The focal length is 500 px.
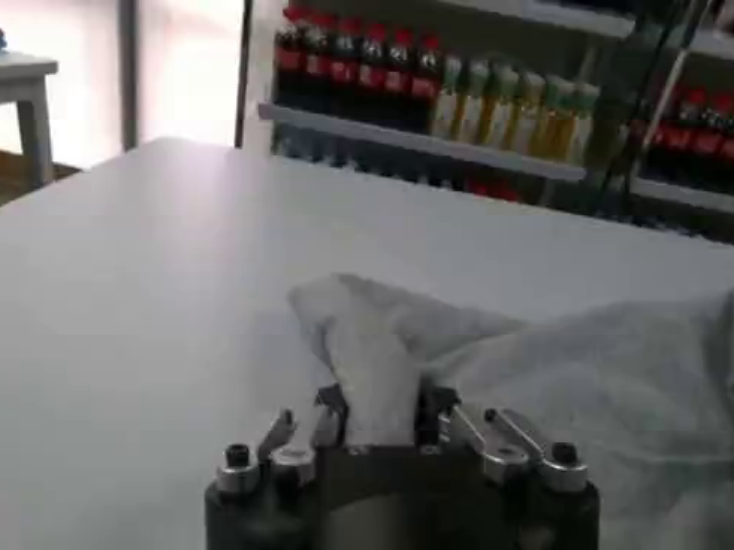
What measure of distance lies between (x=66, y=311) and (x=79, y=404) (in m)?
0.065

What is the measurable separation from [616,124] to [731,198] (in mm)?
364

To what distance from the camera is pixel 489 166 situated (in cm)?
150.3

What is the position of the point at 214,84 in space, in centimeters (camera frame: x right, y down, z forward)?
(-59.5, -74.2, 191.1)

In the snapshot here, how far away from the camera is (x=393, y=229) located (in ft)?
1.375

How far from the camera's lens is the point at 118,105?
1.937 m

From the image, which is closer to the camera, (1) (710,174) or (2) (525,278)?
(2) (525,278)

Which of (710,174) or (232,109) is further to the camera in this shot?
(232,109)

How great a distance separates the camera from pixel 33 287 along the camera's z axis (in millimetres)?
240

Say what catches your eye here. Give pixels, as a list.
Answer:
- shirt [594, 374]

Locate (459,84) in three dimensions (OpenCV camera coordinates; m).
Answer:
(0.241, -0.496, 1.294)

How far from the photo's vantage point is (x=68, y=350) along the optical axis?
207mm

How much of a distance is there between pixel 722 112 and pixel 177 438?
1.552 metres

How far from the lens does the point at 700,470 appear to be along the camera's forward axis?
0.680 feet

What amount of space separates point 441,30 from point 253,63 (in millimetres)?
621

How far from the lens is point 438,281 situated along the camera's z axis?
347 mm

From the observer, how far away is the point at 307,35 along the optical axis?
122.5cm

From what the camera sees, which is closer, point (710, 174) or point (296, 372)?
point (296, 372)
